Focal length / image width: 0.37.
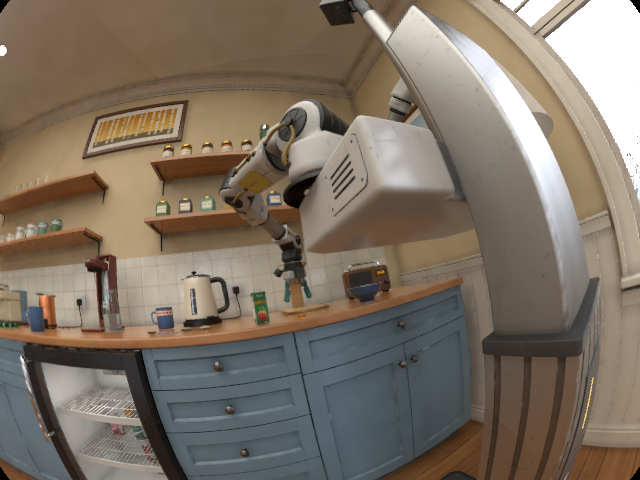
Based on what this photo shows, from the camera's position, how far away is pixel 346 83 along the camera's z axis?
72.25 inches

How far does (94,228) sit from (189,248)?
2.339 feet

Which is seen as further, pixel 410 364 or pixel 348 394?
pixel 410 364

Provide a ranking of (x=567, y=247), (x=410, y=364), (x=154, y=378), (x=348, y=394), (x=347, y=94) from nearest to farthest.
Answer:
(x=567, y=247)
(x=154, y=378)
(x=348, y=394)
(x=410, y=364)
(x=347, y=94)

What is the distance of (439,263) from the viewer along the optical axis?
4.096 ft

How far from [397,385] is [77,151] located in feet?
8.147

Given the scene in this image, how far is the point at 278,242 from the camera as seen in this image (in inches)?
30.24

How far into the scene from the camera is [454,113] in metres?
0.202

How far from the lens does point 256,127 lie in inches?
60.22

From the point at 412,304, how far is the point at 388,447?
0.630 metres

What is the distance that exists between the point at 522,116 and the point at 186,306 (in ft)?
3.739

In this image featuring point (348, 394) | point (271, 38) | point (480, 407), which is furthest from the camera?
point (271, 38)

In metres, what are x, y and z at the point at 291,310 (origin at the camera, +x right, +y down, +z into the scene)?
(-0.124, 0.307, 0.995)

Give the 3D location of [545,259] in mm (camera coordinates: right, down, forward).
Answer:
(187, 16, 132)

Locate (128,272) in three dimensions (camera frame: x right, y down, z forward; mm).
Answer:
(-1097, 186, 1035)

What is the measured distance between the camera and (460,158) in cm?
20.9

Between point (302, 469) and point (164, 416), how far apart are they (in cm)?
50.7

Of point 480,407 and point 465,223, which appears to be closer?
point 465,223

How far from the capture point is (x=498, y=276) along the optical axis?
18.0cm

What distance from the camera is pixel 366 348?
75.5cm

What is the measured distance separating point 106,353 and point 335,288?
3.992 feet

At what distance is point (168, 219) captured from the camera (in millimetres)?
998

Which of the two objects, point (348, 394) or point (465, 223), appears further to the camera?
point (348, 394)
